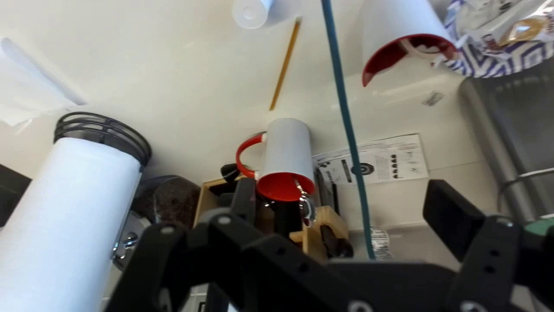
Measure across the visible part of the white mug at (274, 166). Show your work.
Physical size ≈ 12.9 cm
Edges: (270, 123), (278, 200)
Apparent size = √((278 - 270)² + (200 - 123)²) = 77 px
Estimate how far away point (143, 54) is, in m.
0.437
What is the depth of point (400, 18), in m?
0.312
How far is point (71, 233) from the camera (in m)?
0.457
